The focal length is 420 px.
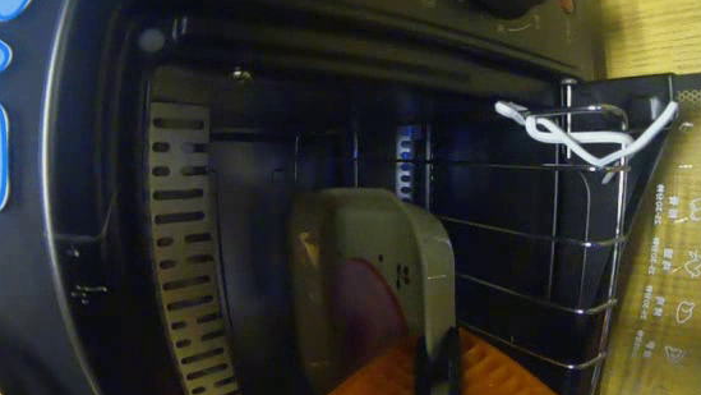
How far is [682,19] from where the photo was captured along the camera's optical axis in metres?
0.112

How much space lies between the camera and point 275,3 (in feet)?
0.246

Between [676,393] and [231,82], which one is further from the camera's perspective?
[676,393]

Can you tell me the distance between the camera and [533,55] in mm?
113

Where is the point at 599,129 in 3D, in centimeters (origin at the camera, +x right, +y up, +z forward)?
(7.9, 2.4, 11.2)

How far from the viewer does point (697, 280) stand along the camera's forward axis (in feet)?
0.388

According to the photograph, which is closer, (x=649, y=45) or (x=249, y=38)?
(x=249, y=38)

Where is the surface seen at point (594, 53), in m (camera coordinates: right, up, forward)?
(0.112, 0.077, 0.155)

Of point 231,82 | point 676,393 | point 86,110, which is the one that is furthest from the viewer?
point 676,393

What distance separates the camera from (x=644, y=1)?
126 millimetres

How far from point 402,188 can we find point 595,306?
0.117 meters

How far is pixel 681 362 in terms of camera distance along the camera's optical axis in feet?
0.404

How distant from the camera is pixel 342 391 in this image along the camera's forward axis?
10.7 cm

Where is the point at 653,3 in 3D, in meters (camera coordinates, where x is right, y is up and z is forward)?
(0.128, 0.097, 0.122)

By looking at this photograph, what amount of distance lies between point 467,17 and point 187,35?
7.4cm

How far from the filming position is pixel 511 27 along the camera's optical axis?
0.108 metres

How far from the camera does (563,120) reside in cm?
12.2

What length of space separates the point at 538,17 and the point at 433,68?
0.050 metres

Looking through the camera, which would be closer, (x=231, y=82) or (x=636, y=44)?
(x=231, y=82)

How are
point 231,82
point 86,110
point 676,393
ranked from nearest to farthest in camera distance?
point 86,110 < point 231,82 < point 676,393

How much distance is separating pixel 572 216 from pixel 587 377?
0.260 feet

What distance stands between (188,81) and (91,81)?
0.029 meters
